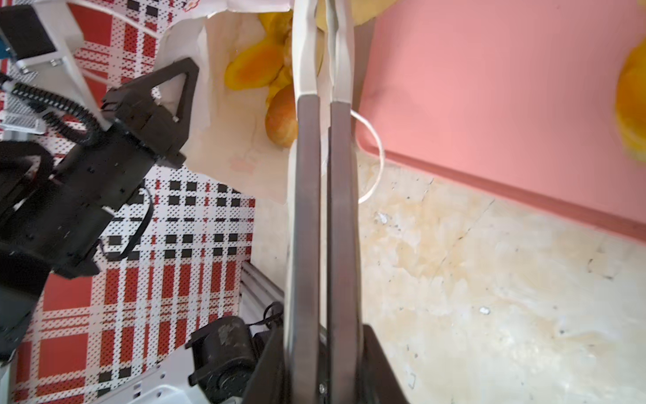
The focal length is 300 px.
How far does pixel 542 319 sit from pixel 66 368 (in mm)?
767

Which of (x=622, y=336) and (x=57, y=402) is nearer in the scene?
(x=622, y=336)

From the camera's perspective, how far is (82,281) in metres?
0.574

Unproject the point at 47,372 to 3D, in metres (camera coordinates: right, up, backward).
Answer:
(-0.512, -0.294, -0.562)

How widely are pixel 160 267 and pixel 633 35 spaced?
745 mm

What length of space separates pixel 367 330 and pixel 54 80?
10.86 inches

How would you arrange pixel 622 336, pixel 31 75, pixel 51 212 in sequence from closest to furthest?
1. pixel 622 336
2. pixel 31 75
3. pixel 51 212

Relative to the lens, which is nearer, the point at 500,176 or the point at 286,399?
the point at 286,399

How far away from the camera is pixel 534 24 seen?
20.1 centimetres

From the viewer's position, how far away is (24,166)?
0.219 metres

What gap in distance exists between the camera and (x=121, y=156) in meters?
0.250

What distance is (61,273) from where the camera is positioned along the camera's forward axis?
0.810ft

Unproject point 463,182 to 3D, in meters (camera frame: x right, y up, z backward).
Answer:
(0.112, 0.015, -0.240)

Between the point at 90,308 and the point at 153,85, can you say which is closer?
the point at 153,85

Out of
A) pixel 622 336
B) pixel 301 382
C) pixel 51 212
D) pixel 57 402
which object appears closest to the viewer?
pixel 301 382

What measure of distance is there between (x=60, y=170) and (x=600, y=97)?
1.264ft

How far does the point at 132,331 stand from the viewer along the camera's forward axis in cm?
62.9

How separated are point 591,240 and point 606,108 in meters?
0.072

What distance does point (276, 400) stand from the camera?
0.071 metres

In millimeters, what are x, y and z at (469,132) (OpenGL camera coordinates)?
(119, 54, -242)

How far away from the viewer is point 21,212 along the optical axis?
22.2cm

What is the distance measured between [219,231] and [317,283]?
67.5 cm

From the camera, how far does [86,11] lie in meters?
0.531
